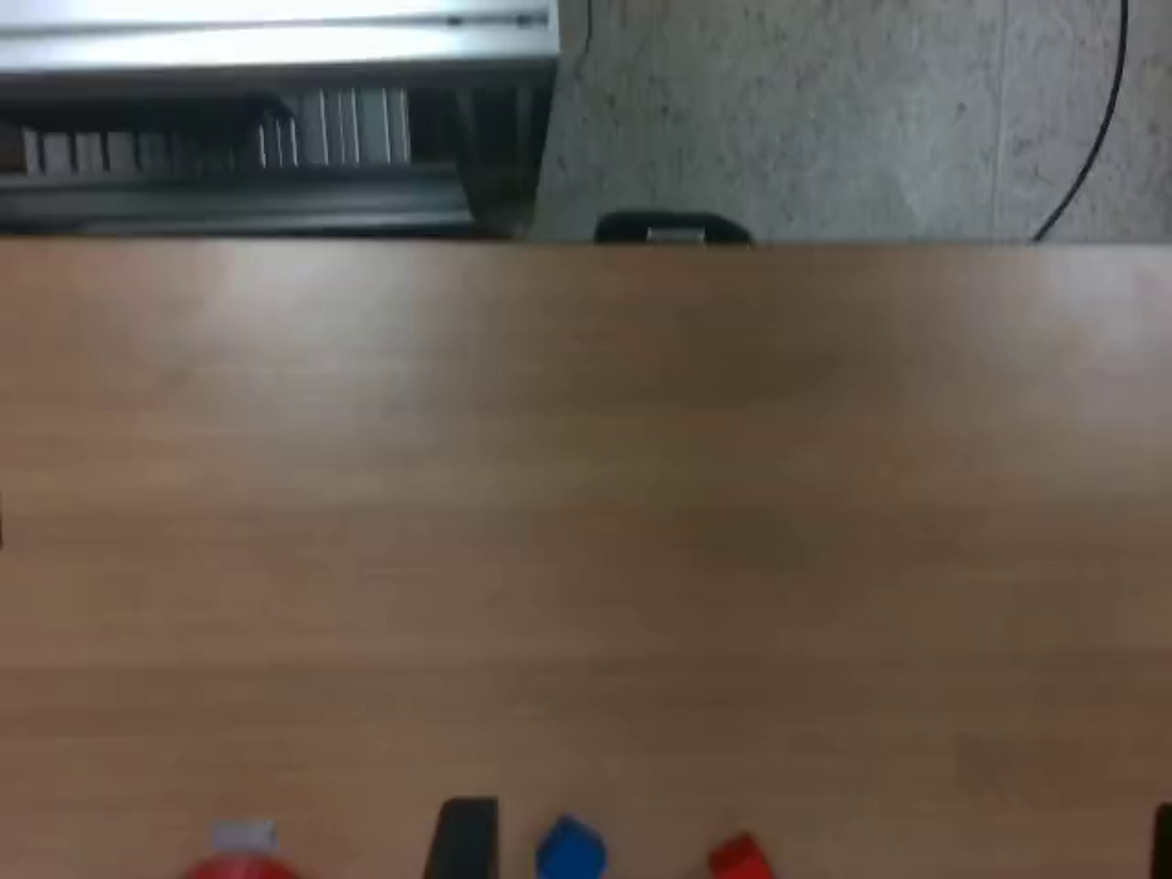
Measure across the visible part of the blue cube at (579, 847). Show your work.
Actual size ≈ 3.2 cm
Endpoints: (539, 847), (603, 847)
Apparent size = 603 − 539 = 64 px
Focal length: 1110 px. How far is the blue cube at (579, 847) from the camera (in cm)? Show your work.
Depth = focal length × actual size ÷ apparent size = 1110 × 3.2 ÷ 64 = 55.5 cm
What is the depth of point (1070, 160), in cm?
131.7
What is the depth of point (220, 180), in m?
1.08
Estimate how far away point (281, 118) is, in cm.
109.6
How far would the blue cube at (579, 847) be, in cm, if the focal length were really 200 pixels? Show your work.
Depth = focal length × actual size ÷ apparent size = 200 × 3.2 ÷ 64 = 10.0 cm
